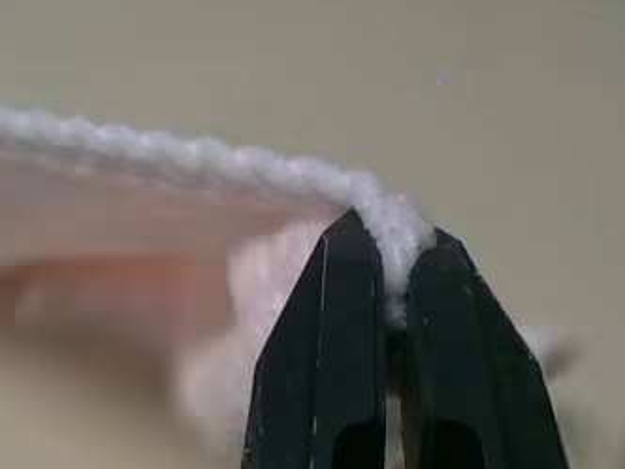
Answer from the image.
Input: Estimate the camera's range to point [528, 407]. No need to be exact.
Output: I'd estimate 0.08 m.
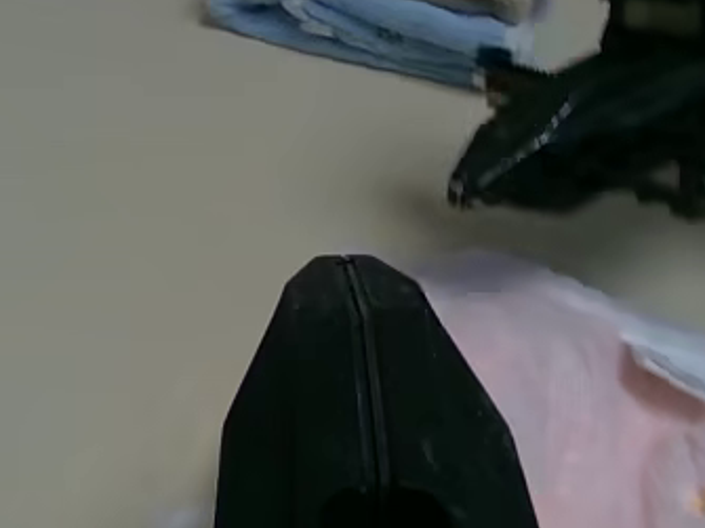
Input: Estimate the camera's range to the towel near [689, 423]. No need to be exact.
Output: I'd estimate 0.21 m.
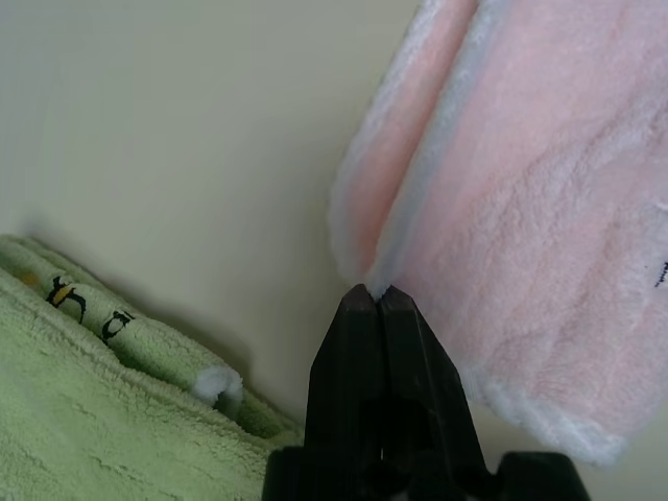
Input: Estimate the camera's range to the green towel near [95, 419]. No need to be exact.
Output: I'd estimate 0.15 m.
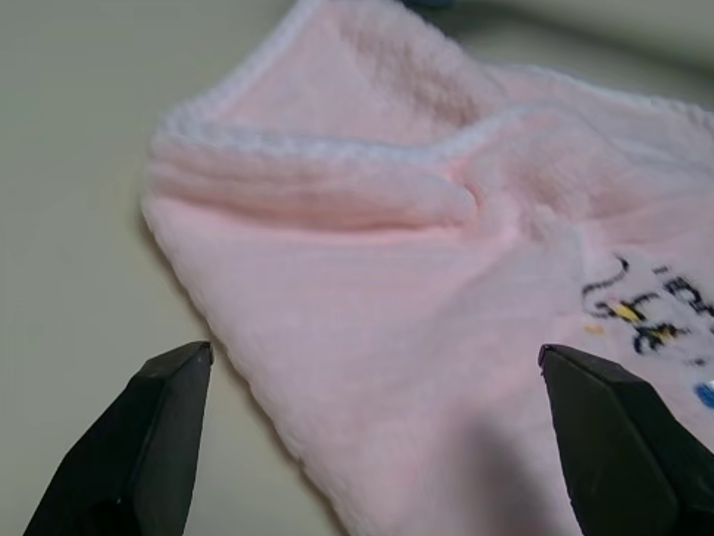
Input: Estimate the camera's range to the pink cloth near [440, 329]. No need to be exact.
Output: I'd estimate 0.18 m.
